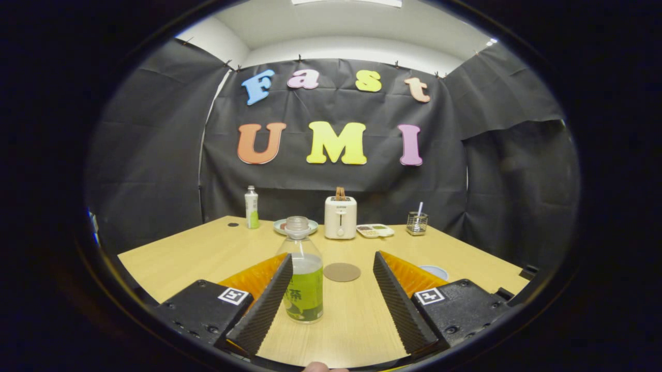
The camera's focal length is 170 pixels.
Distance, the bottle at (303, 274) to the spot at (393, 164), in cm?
88.5 centimeters

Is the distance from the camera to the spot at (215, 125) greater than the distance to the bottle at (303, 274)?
Yes

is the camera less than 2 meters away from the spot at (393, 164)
Yes

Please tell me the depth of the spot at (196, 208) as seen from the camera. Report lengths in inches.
28.6 inches

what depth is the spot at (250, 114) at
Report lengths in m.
0.855 meters

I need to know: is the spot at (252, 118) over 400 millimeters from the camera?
Yes

